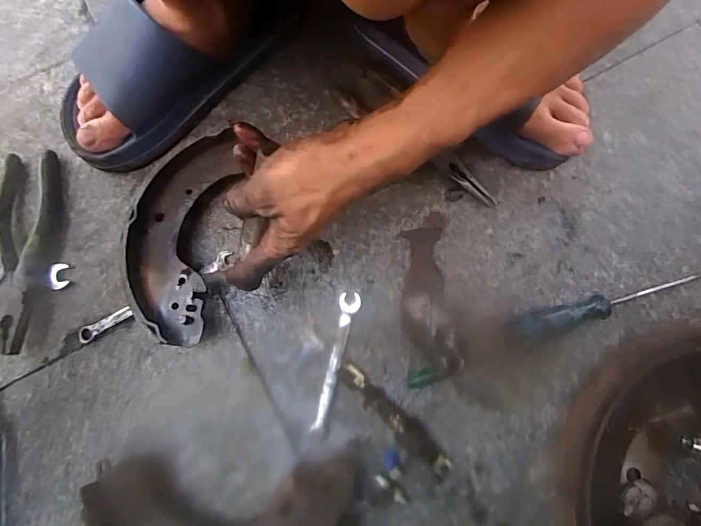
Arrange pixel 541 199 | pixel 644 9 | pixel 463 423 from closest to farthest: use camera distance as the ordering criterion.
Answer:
1. pixel 644 9
2. pixel 463 423
3. pixel 541 199

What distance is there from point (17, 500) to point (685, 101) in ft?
2.428

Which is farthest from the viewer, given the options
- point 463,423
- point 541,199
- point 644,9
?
point 541,199

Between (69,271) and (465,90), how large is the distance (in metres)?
0.402

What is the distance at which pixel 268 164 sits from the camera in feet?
0.871

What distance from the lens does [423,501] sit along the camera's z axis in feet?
1.142

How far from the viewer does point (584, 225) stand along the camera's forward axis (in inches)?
15.35

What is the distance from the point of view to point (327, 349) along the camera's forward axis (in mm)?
386

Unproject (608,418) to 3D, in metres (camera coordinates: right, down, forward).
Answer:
(0.229, 0.138, 0.344)

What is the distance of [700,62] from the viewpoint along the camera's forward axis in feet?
1.367

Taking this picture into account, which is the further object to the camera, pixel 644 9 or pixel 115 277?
pixel 115 277

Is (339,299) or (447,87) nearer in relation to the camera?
(447,87)

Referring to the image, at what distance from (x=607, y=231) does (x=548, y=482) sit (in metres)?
0.243

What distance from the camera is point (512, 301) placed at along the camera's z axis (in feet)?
1.247

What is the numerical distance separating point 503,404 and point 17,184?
1.712ft

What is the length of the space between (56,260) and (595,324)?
1.715 feet

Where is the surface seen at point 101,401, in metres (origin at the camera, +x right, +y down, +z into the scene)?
(-0.221, 0.124, 0.394)

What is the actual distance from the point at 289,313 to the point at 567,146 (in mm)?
315

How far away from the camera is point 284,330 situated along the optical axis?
15.56 inches

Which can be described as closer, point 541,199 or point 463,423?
point 463,423

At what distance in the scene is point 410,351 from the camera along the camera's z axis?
375mm

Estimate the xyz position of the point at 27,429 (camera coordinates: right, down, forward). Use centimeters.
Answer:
(-28.3, 14.7, 39.4)

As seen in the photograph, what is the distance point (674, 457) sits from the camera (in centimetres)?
32.6
